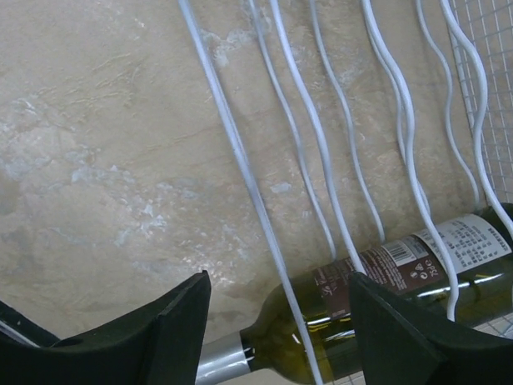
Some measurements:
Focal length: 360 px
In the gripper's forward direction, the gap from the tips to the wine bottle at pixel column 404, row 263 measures 0.058 metres.
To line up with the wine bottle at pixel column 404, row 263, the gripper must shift right.
